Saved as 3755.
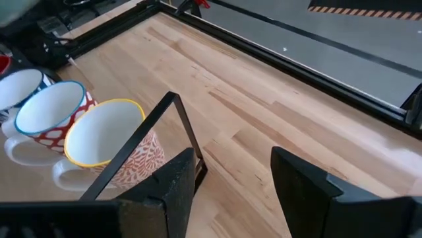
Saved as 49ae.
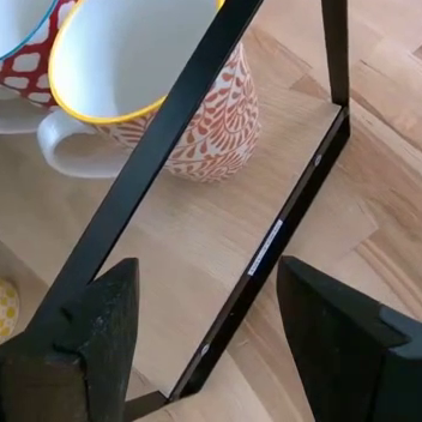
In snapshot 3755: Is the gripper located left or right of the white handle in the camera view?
Right.
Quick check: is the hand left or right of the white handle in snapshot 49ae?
Right.
